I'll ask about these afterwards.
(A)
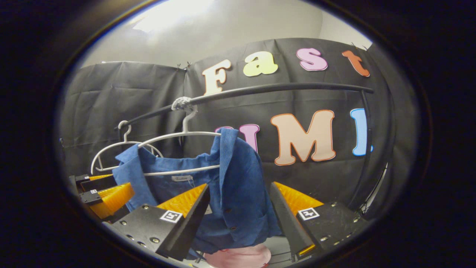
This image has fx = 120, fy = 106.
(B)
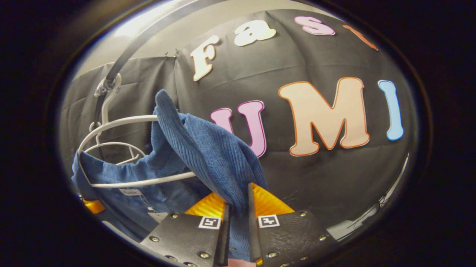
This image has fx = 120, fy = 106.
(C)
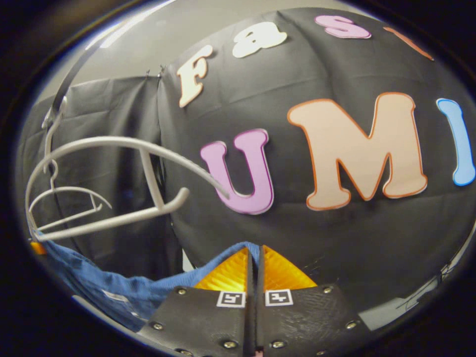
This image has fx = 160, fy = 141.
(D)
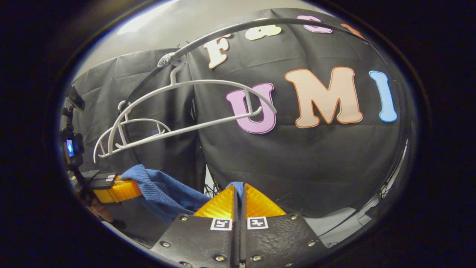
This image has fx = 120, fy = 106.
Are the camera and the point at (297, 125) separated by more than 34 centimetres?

Yep

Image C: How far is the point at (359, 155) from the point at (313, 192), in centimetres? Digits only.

15.7

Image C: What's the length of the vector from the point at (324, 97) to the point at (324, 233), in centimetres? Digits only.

42.2

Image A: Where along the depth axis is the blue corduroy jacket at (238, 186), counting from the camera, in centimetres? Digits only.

29.4

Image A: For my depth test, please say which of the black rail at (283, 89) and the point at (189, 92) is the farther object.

point at (189, 92)

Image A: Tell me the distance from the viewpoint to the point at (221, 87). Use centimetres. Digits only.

77.8

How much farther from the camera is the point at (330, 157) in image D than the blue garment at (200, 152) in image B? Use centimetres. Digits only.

36.2

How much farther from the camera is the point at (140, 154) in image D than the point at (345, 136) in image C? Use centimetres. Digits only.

25.6

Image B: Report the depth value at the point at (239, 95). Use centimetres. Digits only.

49.9

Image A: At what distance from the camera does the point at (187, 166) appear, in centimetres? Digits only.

27.3

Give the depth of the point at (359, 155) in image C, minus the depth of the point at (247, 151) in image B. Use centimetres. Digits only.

13.4

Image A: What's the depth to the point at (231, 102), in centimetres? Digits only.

73.9

